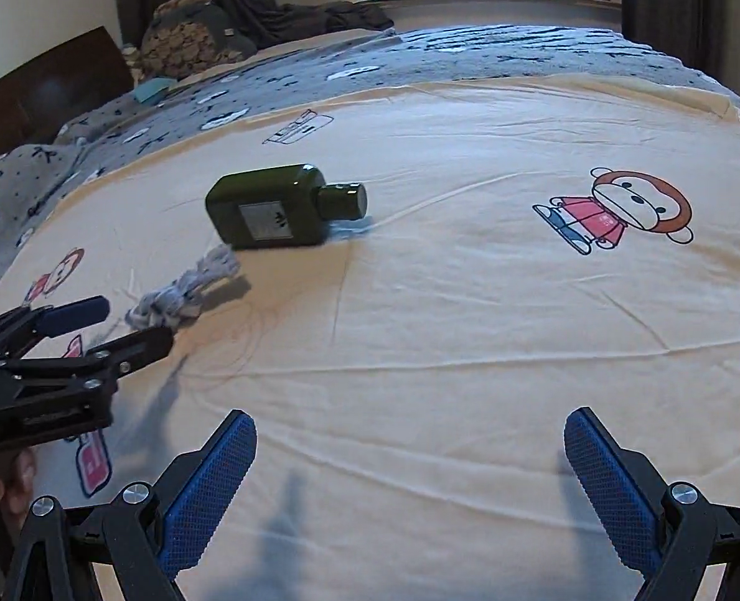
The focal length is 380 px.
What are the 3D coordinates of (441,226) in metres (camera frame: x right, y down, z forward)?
(0.043, -0.045, 0.226)

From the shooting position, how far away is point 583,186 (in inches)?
8.93

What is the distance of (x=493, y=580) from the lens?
93 millimetres

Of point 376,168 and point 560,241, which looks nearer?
point 560,241

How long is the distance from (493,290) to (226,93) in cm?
83.5

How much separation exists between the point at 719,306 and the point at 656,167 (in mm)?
150

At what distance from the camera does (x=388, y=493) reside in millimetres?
125

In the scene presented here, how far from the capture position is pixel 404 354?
0.17 meters

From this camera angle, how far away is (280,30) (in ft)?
4.05

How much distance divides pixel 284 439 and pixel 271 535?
42 millimetres

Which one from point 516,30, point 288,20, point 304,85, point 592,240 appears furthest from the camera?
point 288,20

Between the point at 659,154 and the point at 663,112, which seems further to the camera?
the point at 663,112

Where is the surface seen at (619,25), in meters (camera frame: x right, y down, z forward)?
(0.919, -1.076, 0.944)

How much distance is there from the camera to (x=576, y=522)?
9.8 cm

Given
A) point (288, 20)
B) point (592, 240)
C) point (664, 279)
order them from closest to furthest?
point (664, 279) → point (592, 240) → point (288, 20)

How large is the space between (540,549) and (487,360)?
81mm

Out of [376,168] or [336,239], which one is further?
[376,168]

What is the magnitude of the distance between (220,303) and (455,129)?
253mm

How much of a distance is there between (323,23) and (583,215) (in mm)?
1444

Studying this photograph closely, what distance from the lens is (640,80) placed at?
33.8 cm

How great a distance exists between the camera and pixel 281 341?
0.622ft

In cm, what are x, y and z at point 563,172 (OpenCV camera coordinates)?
(13.9, -9.5, 24.3)

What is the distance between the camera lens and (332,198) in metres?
0.22
